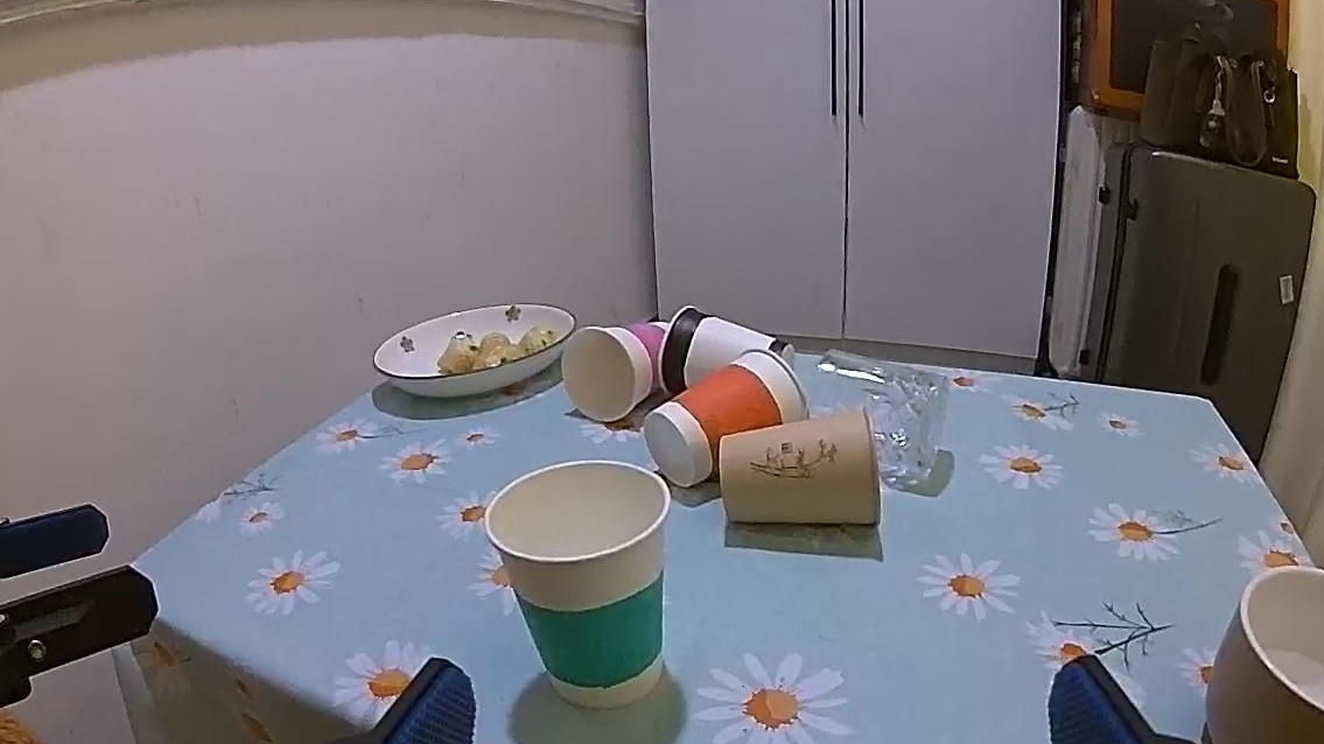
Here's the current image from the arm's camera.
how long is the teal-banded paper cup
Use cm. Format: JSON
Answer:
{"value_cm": 10.5}
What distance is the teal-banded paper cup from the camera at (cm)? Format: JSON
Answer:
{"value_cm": 31.0}
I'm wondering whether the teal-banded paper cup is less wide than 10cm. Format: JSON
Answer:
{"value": true}
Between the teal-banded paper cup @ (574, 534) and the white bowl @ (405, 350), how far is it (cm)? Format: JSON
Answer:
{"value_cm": 48.3}
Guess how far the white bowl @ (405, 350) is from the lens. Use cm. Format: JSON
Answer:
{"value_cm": 67.1}
